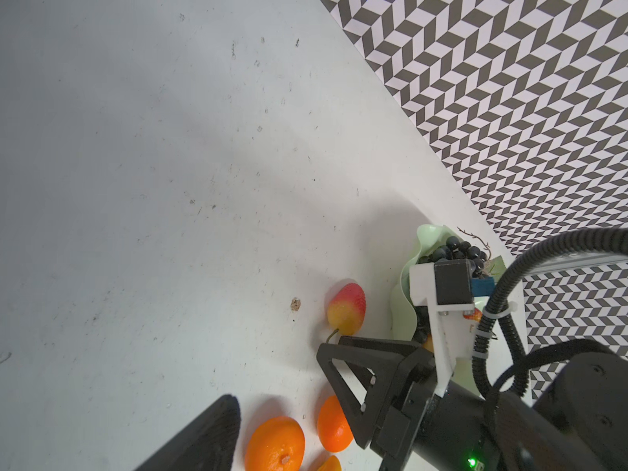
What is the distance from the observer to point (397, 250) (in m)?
0.364

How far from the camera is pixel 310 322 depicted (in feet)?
0.832

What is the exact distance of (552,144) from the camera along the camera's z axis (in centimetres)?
44.9

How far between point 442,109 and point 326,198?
1.045ft

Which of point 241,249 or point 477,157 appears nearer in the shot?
point 241,249

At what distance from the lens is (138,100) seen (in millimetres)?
210

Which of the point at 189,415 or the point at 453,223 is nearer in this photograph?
the point at 189,415

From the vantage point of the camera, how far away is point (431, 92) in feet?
1.440

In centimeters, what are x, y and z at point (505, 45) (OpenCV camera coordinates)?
(27.8, -25.9, 35.8)

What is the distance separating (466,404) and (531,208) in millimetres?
625

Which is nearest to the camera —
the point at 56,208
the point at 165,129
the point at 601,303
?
the point at 56,208

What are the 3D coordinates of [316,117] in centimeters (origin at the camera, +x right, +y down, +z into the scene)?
(0.7, -13.0, 32.0)

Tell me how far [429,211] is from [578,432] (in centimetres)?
38.7

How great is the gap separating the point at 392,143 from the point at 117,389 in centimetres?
41.6

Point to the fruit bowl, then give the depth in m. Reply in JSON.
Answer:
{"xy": [427, 237], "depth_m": 0.333}

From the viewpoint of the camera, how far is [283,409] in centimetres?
22.1

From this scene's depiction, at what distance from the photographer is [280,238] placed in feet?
0.834

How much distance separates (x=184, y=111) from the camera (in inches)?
8.96
